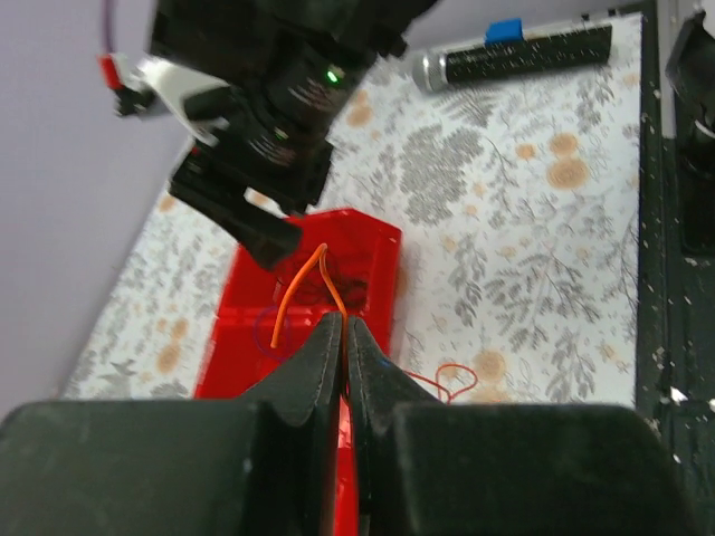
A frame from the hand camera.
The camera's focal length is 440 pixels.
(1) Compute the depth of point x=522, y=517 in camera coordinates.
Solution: approx. 3 centimetres
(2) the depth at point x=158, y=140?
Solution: approx. 77 centimetres
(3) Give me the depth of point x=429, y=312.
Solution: approx. 45 centimetres
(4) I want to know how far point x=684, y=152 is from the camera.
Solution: approx. 41 centimetres
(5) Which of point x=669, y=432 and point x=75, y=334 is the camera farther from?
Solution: point x=75, y=334
